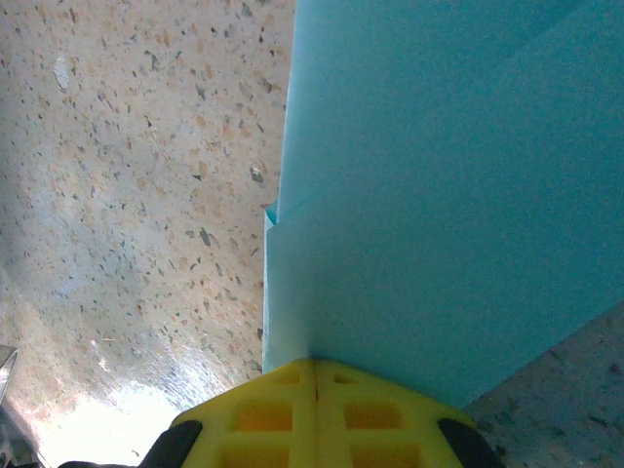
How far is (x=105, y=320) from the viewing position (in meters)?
0.152

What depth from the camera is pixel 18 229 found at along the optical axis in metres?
0.176

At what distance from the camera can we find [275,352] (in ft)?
0.297

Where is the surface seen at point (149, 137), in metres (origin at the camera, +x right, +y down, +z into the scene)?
(-0.044, -0.027, 0.103)

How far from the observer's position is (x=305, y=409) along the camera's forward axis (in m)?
0.068

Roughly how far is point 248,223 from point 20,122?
0.375ft

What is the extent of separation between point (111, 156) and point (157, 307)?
0.050 metres

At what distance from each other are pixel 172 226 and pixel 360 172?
6.5 centimetres

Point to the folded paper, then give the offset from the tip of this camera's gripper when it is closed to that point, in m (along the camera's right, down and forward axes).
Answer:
(439, 175), offset (0.018, -0.044, -0.033)

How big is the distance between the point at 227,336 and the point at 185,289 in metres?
0.020

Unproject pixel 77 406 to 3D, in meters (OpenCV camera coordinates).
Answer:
(-0.128, 0.091, 0.204)

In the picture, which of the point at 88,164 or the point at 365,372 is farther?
the point at 88,164

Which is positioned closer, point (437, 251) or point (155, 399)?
point (437, 251)

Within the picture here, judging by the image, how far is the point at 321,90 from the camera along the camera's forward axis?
67 mm

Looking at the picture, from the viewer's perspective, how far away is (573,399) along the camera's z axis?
62 millimetres

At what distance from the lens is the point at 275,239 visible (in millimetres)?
79

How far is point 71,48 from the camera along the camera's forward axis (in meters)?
0.111

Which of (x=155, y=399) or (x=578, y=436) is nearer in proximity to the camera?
(x=578, y=436)
